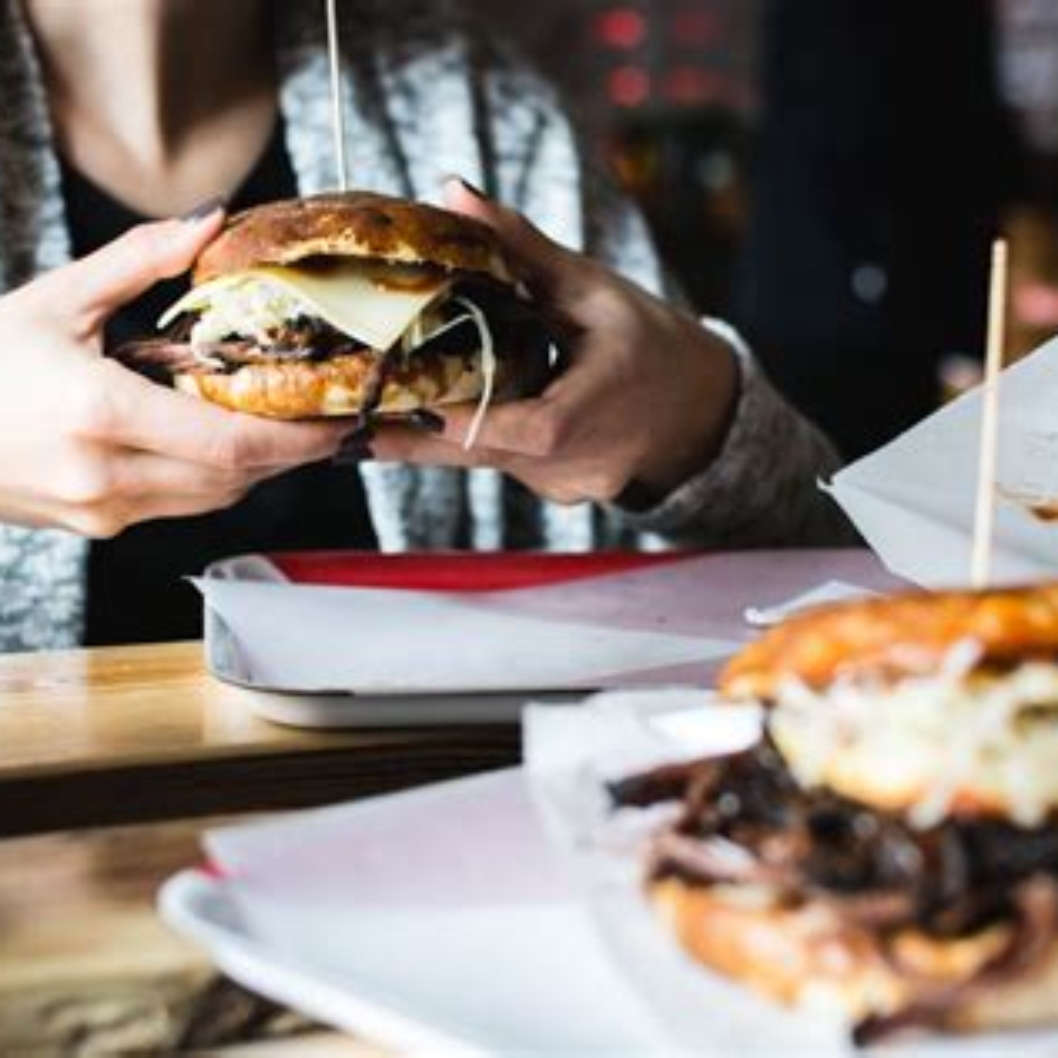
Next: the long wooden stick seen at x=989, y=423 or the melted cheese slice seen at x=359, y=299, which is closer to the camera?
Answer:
It looks like the long wooden stick is nearer.
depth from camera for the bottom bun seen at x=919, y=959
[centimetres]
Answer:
The depth is 55 cm.
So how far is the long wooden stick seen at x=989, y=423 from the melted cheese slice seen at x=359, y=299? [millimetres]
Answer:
Roughly 244 mm in a straight line.
